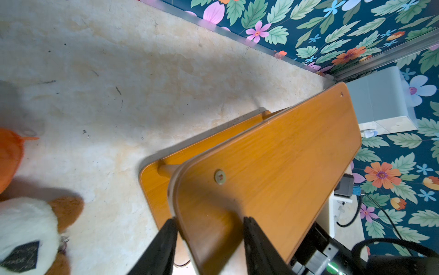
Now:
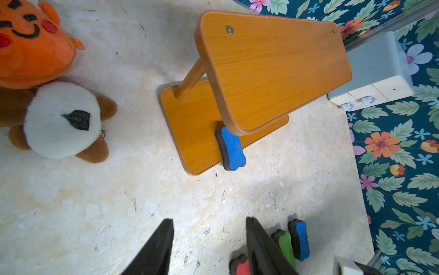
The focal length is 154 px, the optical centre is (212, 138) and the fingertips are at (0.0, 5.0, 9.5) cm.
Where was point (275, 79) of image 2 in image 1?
[279, 210]
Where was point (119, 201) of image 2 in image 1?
out of view
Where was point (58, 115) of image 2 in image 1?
out of view
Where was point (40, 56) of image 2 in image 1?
out of view
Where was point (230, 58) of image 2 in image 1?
[219, 221]
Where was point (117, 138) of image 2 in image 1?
[84, 243]
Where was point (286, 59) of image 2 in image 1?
[293, 169]
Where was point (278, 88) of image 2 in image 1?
[283, 221]
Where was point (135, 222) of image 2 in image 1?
out of view
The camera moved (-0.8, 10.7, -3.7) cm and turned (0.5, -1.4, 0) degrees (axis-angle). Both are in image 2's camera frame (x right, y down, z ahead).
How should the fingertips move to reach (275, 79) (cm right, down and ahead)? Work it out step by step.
Same point in image 1: (279, 210)
Lens distortion: small
Without the rotation = (279, 210) rotated by (-0.5, 1.4, 0) degrees = (284, 212)
Shift in y = 212 − 79 = 133 px
Pixels from centre = 212 − 138 = 74 px
Depth = (focal length × move down − pixels from centre × move ahead) ÷ shift = (154 × 10.7 − 74 × (-3.7)) ÷ 133 = (1647.8 − (-273.8)) ÷ 133 = 1921.6 ÷ 133 = 14.4 cm
Right of the camera ≈ 5.9 cm
Down from the camera ≈ -5.2 cm
From the fingertips = (right, down, depth) − fingertips = (5.9, -5.2, 14.4) − (0.0, 5.0, 9.5) = (5.9, -10.2, 4.9) cm
Would closing now pinch that exact spot? no
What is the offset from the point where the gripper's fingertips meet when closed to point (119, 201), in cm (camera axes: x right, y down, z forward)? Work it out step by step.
Same point in image 1: out of view, so can't triangulate
Depth by eye ≈ 19.3 cm
Right of the camera ≈ -11.7 cm
Down from the camera ≈ 7.4 cm
From the fingertips = (right, down, depth) − fingertips = (-11.7, 7.4, 19.3) − (0.0, 5.0, 9.5) = (-11.7, 2.4, 9.8) cm
Would closing now pinch that exact spot? no
